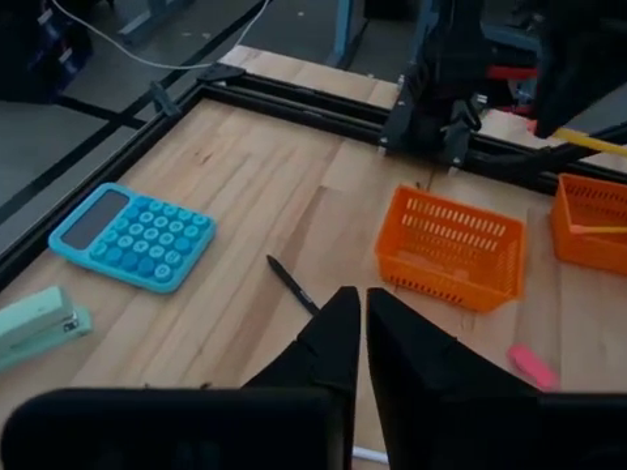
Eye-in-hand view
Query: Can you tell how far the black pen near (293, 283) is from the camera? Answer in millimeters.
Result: about 468 mm
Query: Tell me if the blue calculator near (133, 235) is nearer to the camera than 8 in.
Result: nope
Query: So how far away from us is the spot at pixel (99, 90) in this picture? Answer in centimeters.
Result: about 220.9 cm
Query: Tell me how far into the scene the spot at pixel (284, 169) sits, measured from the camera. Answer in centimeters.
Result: about 59.9 cm
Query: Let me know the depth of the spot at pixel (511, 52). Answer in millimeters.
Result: about 2088 mm
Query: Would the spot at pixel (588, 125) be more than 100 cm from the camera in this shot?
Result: yep
